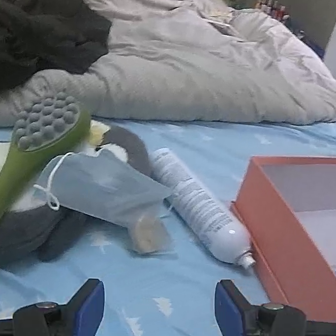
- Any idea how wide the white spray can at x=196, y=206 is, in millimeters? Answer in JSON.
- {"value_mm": 59}
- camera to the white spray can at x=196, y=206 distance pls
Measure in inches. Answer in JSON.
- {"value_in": 21.3}
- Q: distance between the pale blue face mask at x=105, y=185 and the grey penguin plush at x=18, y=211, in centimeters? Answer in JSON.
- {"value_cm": 11.2}
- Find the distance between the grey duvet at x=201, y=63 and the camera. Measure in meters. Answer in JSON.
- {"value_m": 0.785}
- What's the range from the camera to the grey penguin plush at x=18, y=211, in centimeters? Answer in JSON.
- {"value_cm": 41.8}
